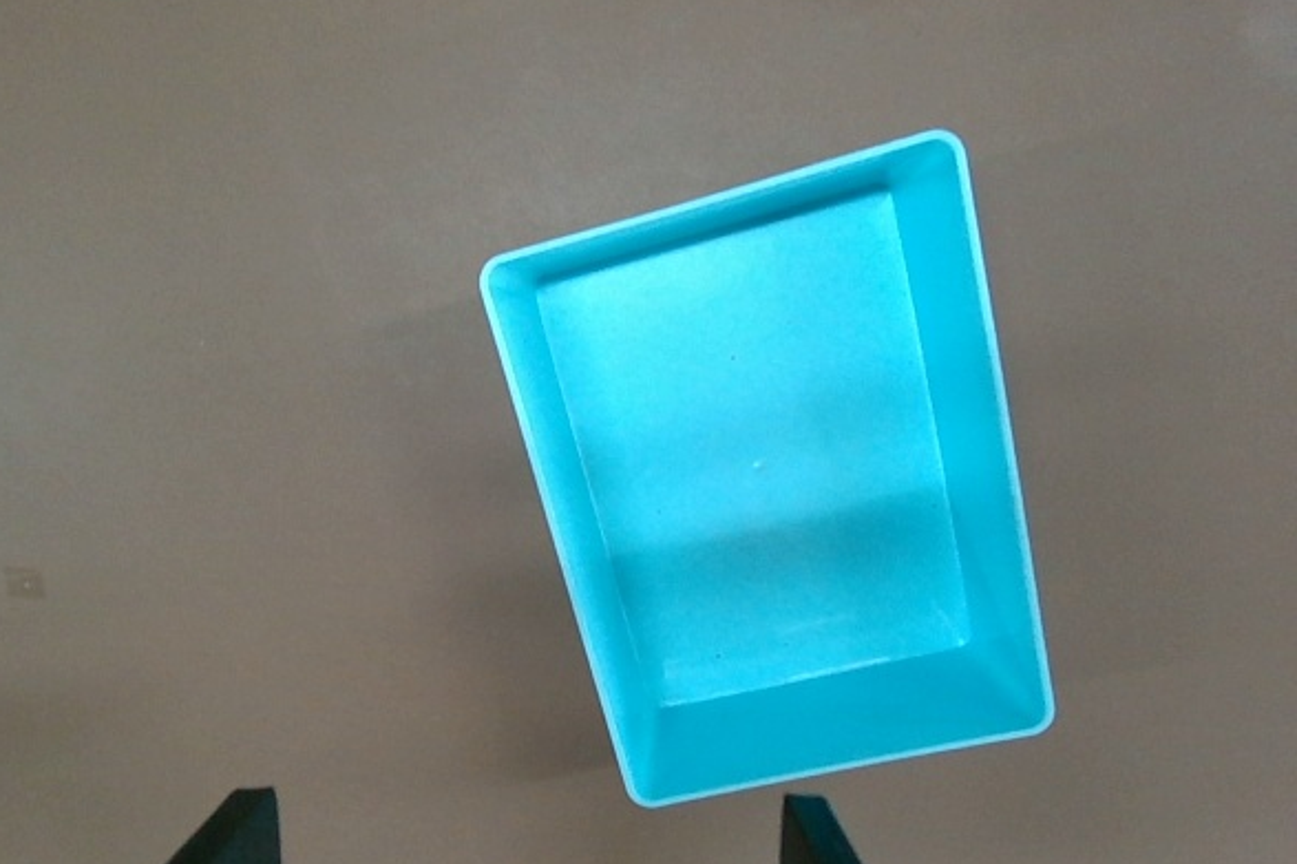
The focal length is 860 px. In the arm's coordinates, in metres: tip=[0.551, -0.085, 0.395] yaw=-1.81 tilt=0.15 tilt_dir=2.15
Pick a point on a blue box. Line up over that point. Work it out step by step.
Blue box: pixel (754, 374)
Where the gripper would land: (634, 462)
Gap right in the picture ≈ 0.074 m
Gap up in the picture ≈ 0.056 m
Picture right, in the arm's axes = (cos(yaw), sin(yaw)) = (cos(-1.81), sin(-1.81)) = (-0.237, -0.972)
Picture up, in the arm's axes = (-sin(yaw), cos(yaw)) = (0.972, -0.237)
Move = gap right × picture right + gap up × picture up = 0.074 × (-0.237, -0.972) + 0.056 × (0.972, -0.237) = (0.037, -0.085) m
Target = tip + move = (0.551, -0.085) + (0.037, -0.085) = (0.588, -0.170) m
Length of the move = √(0.037² + (-0.085)²) = 0.093 m
Lined up already (within 0.02 m)? 0.093 ≥ 0.02, so no
